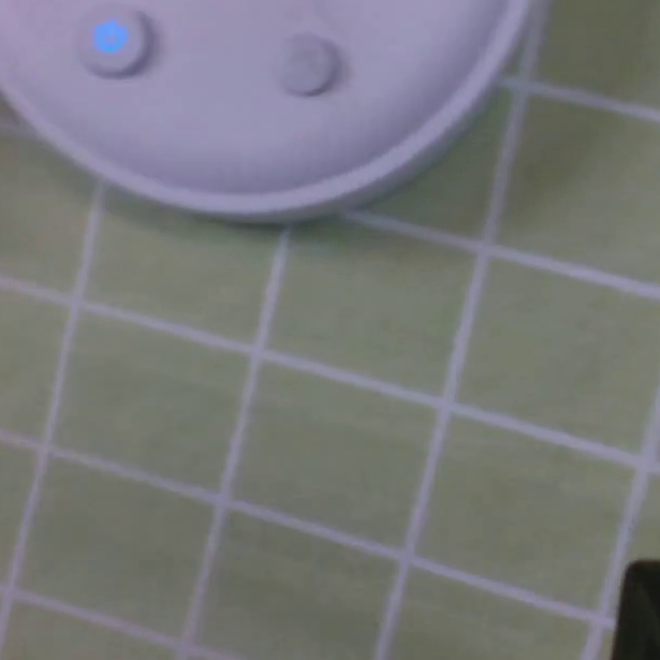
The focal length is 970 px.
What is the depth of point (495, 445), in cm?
23.4
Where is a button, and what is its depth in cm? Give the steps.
Position in the image: (308, 74)
Opposite edges: (306, 96), (315, 35)
Apparent size = √((315 − 306)² + (96 − 35)²) = 62 px
Physical size ≈ 1.2 cm
Depth = focal length × physical size ÷ apparent size = 970 × 1.2 ÷ 62 = 18.8 cm
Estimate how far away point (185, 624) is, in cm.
24.6
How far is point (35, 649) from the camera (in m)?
0.252
